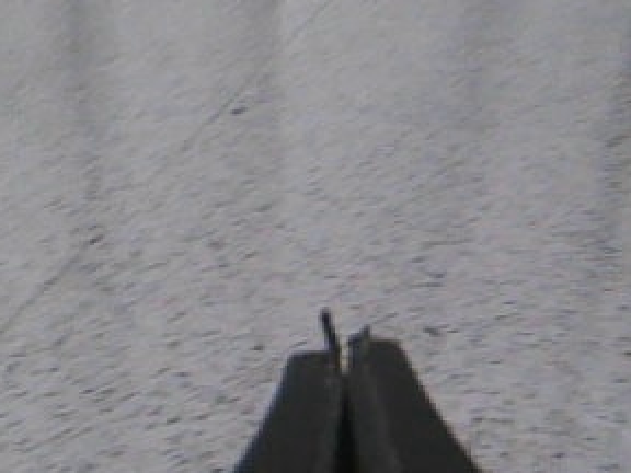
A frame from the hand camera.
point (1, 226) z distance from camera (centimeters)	37.5
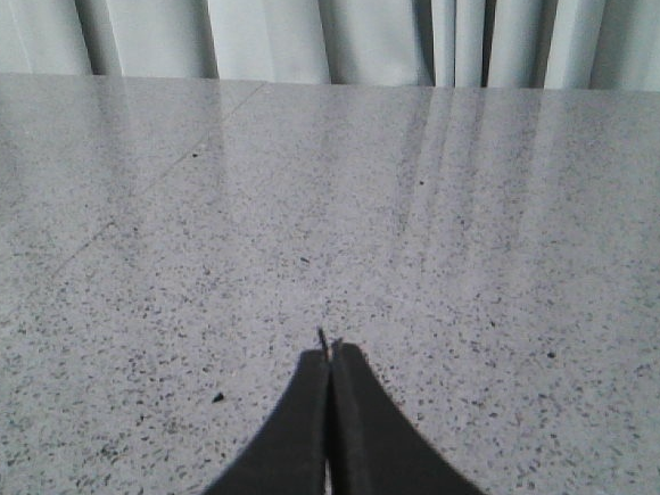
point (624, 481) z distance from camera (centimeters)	17.5
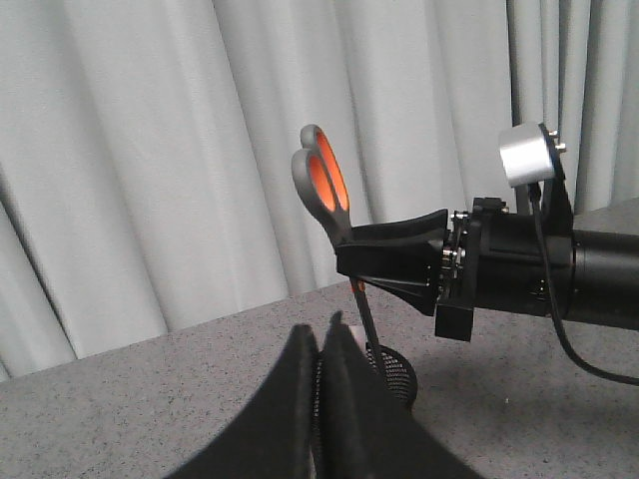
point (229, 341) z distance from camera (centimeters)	58.5
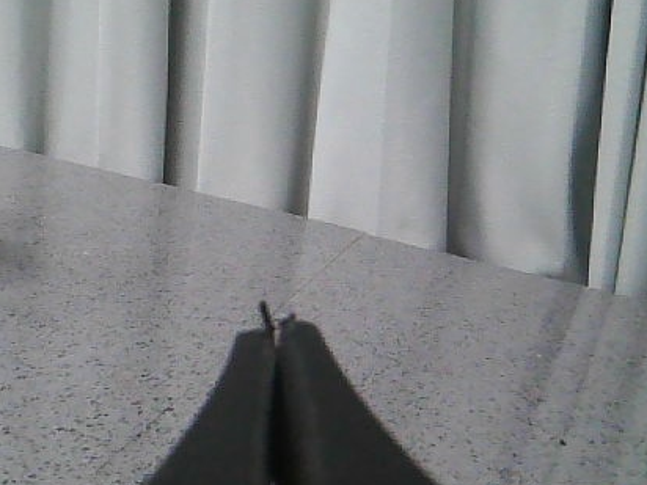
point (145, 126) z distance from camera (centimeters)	75.4
